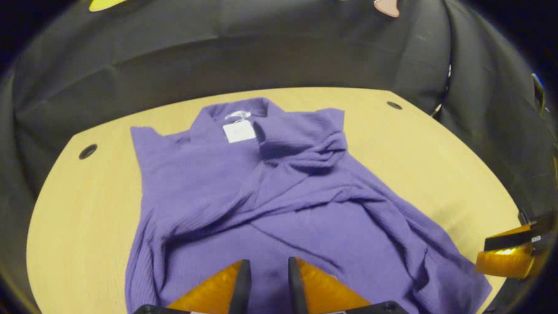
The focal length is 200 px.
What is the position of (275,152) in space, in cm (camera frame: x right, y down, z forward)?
(-0.5, -0.6, 25.8)

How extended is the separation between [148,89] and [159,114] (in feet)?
0.35

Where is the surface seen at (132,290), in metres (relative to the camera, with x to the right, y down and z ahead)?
(-0.139, 0.138, 0.104)

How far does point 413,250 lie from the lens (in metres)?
0.17

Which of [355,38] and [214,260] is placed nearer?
[214,260]

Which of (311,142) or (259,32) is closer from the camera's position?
(311,142)

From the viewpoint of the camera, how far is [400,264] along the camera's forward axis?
0.17m

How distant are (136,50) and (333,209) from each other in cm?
66.0

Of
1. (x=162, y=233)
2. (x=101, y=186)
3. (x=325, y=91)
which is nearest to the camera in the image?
(x=162, y=233)

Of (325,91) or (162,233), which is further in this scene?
(325,91)

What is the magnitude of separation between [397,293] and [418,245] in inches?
2.89

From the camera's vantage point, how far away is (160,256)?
0.14m

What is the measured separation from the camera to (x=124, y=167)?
0.974ft

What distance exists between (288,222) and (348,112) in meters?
0.42

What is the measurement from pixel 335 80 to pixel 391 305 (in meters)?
0.75

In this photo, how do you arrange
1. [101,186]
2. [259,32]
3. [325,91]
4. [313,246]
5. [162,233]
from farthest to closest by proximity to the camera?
[325,91] > [259,32] > [101,186] > [313,246] > [162,233]

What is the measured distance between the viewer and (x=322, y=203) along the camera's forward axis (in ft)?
0.78

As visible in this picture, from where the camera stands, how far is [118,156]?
32.7cm

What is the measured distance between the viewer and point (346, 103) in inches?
22.12

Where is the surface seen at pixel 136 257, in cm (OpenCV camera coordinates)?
(-14.2, 10.9, 13.3)

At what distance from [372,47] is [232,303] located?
0.86 metres

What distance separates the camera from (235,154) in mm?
282

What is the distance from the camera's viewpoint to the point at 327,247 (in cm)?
18.9
